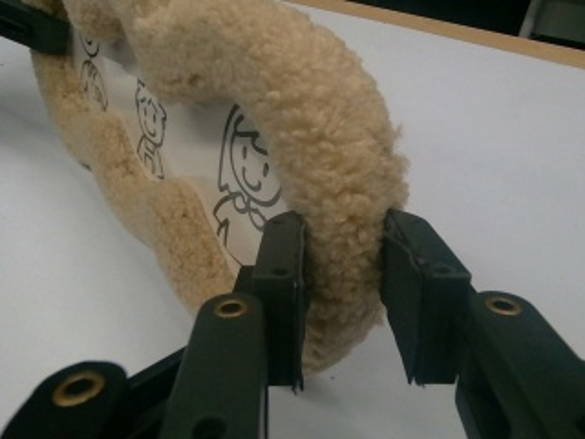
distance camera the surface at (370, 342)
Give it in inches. 7
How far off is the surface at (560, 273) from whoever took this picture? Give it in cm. 20
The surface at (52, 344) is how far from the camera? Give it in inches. 7
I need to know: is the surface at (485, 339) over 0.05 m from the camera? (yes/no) yes
